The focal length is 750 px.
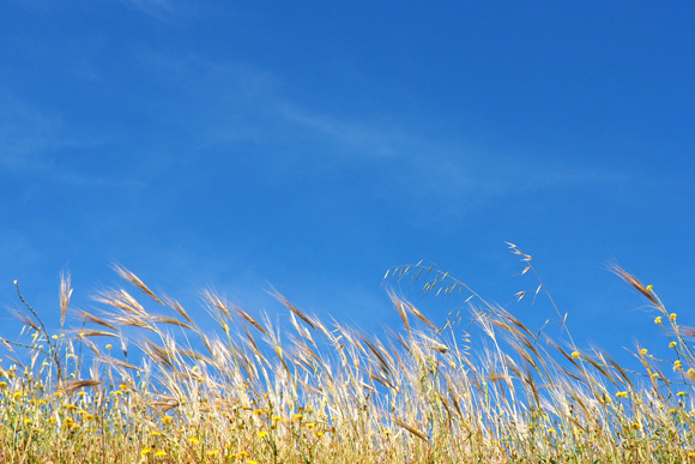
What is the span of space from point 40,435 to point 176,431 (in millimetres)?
953

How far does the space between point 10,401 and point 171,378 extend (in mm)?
1199

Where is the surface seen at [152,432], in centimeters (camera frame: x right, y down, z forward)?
(-132, 136, 510)

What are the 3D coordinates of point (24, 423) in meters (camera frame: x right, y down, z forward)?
(-2.25, 1.34, 5.27)

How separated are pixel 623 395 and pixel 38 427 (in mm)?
4188

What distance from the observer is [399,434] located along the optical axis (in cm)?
522

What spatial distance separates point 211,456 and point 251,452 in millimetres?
317

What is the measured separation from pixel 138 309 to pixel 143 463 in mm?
1220

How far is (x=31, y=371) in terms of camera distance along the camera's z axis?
575cm

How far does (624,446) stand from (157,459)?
3196mm

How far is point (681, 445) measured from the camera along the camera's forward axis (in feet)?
16.4

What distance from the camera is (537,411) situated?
5180mm

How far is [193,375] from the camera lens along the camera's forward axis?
217 inches

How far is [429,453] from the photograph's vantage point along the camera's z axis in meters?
4.80

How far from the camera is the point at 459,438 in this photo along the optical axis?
498 cm

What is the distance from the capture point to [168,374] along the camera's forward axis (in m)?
5.60

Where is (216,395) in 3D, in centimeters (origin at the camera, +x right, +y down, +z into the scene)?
(-95, 119, 545)

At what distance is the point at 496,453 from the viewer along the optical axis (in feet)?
16.6
